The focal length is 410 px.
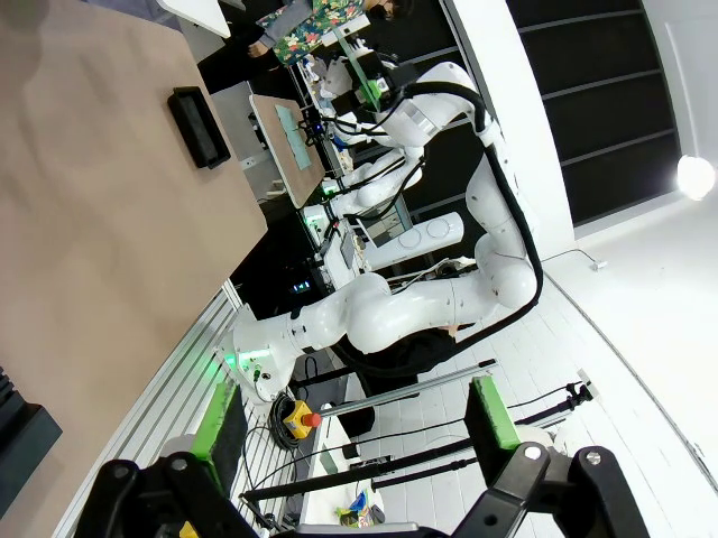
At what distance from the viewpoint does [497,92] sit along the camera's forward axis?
3958 millimetres

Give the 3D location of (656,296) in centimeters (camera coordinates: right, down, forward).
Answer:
(283.5, 20.0, 312.1)

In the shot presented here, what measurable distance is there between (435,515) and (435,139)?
3835 mm

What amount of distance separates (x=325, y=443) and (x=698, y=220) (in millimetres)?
5213

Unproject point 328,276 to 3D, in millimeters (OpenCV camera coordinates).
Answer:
(-158, 5, 2146)

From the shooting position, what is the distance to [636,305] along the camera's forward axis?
3.186 m

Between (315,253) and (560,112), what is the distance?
3935mm

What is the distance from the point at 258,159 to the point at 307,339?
1.336m

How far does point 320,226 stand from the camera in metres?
2.030

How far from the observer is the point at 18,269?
29.9cm

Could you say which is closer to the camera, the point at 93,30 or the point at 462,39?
the point at 93,30

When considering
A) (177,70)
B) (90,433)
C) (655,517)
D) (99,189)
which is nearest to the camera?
(90,433)

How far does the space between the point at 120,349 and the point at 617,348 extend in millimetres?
3497

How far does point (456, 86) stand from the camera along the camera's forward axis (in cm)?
62.7

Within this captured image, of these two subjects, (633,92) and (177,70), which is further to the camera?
(633,92)

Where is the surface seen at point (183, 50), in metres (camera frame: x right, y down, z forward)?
(-0.432, -0.556, 0.834)

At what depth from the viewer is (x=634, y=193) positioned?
4584mm

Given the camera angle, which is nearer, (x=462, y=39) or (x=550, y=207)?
(x=462, y=39)

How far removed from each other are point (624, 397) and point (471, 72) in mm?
3629

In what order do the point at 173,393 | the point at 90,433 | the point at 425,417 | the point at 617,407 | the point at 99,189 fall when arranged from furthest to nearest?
1. the point at 425,417
2. the point at 617,407
3. the point at 173,393
4. the point at 99,189
5. the point at 90,433

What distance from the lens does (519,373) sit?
10.547ft

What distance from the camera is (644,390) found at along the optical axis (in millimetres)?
2375

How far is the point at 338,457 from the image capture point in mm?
1179
